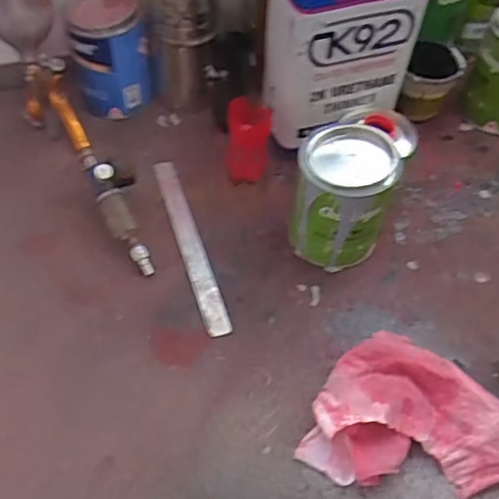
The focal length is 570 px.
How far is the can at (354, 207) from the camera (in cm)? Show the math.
Edge pixels: (339, 124), (339, 271)
Physical size ~ 17.2 cm
Size in the image = 271 - 124 = 147 px
Distance = focal length * physical size / size in the image = 570 * 17.2 / 147 = 66.7 cm
